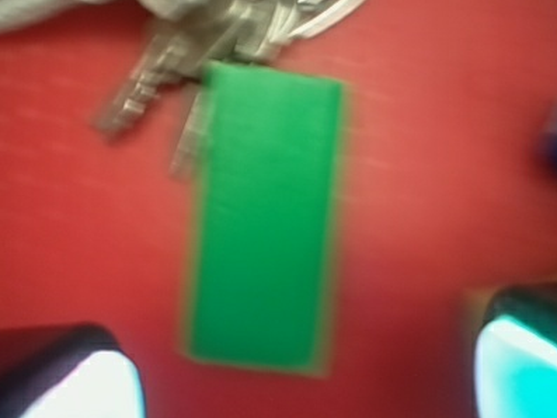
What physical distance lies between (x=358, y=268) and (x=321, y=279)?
0.064 ft

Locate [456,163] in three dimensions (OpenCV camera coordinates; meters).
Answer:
(0.043, -0.011, 0.110)

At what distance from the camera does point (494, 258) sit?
10.9 cm

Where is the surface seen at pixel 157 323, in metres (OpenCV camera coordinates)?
(-0.028, 0.027, 0.111)

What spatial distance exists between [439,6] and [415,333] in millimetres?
81

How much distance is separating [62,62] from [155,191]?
0.130 ft

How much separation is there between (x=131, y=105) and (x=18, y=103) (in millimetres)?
29

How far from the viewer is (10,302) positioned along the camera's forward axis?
0.113 metres

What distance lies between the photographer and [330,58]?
111mm

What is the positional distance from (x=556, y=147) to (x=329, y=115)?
0.053 m

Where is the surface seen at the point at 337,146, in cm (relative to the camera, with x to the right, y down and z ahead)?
(1.2, -1.3, 9.4)

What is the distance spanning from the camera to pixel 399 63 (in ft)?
0.364

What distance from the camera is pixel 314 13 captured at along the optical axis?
0.110 m

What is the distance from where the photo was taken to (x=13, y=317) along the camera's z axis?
4.43 inches

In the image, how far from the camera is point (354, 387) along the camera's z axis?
11.0cm

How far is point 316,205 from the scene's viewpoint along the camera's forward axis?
94 mm

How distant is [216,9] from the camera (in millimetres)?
104
